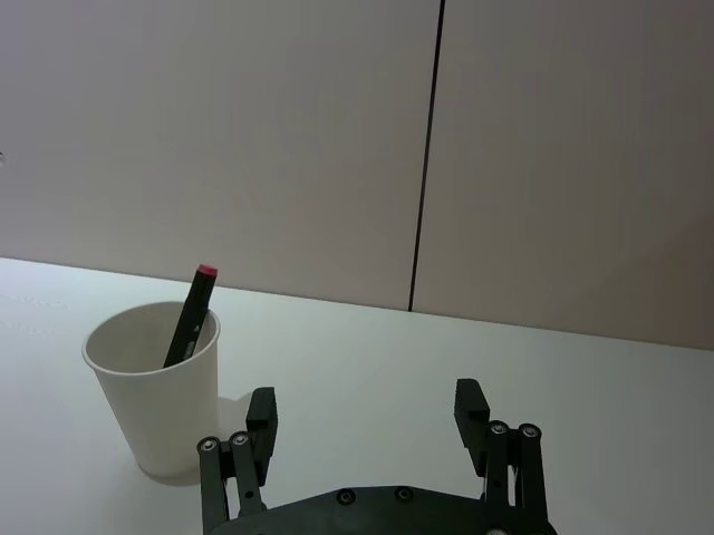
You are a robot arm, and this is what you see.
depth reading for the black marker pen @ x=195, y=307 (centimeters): 33
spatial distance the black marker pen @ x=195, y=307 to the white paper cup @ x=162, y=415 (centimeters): 8
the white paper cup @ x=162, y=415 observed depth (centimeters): 30
